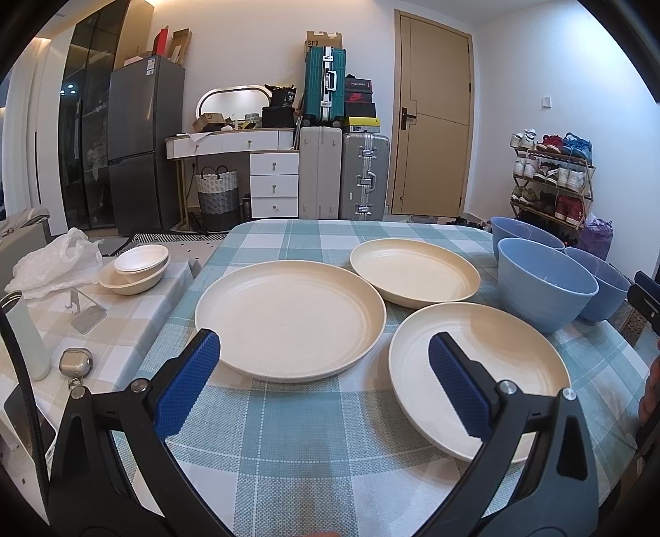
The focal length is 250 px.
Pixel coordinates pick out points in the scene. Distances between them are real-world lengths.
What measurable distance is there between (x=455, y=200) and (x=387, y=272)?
9.978 feet

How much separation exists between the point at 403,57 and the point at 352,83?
92.7 cm

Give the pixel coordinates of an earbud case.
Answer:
[76,362]

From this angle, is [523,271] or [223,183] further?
[223,183]

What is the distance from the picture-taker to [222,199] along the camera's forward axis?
2130 millimetres

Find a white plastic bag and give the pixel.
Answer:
[53,264]

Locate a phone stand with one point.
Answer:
(84, 314)

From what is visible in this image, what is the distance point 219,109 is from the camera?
2132 millimetres

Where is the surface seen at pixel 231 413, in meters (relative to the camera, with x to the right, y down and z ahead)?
(-0.086, 0.144, 0.193)

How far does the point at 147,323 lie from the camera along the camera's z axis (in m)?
0.43

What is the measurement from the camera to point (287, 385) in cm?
23.3

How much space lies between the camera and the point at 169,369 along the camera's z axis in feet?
0.24

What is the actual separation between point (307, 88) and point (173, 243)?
179.4cm

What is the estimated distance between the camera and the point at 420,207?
9.641ft

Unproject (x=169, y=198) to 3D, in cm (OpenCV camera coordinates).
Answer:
(-153.3, -60.1, 214.6)

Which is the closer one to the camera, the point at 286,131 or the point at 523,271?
the point at 523,271

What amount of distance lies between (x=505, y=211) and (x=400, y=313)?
2.72 m

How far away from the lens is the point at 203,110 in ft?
6.97

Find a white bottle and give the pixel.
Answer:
(26, 335)

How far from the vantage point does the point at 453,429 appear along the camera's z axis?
16.9 centimetres
